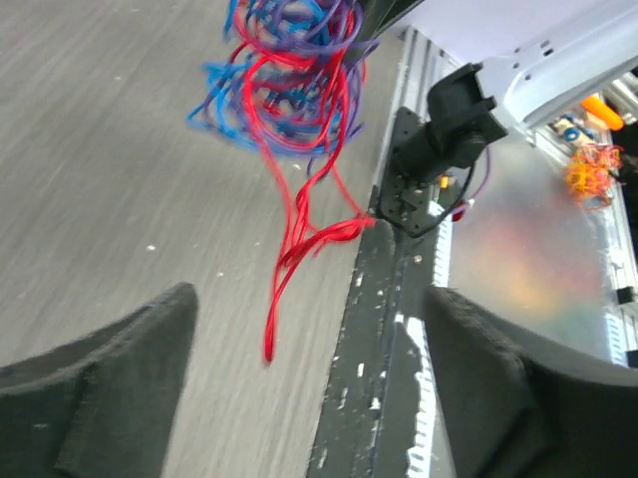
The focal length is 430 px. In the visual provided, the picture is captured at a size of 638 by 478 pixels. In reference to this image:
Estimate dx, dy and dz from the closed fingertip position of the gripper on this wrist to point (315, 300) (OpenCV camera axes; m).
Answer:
(-0.002, 0.042, 0.274)

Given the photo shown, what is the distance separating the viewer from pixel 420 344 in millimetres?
465

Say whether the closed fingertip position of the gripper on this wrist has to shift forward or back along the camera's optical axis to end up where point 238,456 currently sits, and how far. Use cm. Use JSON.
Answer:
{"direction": "forward", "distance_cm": 18.3}

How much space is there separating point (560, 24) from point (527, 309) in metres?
0.358

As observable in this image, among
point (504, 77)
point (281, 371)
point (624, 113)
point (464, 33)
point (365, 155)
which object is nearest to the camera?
point (281, 371)

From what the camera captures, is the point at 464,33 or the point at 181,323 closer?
the point at 181,323

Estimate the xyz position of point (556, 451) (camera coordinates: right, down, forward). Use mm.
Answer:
(38, 34, 69)

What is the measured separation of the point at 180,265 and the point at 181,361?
0.249 m

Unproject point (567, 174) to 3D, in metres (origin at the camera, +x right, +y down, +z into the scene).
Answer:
(0.468, -0.121, 0.801)

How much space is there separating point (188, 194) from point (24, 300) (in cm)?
15.5

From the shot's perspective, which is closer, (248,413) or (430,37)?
(248,413)

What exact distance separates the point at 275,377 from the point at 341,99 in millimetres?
274

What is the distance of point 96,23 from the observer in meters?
0.420

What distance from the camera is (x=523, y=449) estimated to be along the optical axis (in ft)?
0.259

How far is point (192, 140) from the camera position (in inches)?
16.67

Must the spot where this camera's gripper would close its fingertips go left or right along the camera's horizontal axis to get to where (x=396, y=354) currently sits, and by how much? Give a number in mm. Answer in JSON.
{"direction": "right", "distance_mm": 81}

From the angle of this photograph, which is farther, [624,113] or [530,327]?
[624,113]

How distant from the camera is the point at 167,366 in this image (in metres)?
0.118

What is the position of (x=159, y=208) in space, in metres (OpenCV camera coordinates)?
(-0.140, -0.027, 0.379)

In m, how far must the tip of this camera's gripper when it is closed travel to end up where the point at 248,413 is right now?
0.242

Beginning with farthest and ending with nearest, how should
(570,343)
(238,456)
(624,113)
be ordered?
(624,113) → (570,343) → (238,456)

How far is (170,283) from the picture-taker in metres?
0.359

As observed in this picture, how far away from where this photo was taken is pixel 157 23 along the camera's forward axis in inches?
18.02

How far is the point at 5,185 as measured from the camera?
32.4 centimetres

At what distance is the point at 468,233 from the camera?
1.924 ft

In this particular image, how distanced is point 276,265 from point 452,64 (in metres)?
0.547

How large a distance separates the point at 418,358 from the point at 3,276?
37.4 centimetres
